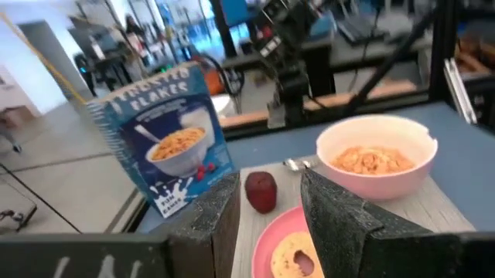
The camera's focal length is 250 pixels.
Operator: Is the fruit at (260, 184) narrow enough for fingers limited to a 0.02 metres opening? True or false?
Robot: false
Operator: What displacement of the fruit at (260, 184), in camera-frame left/right, up/down and forward/back, would make it coincide with the plate at (288, 224)? A rough figure will do.
Robot: 0.04 metres to the right; 0.06 metres down; 0.02 metres back
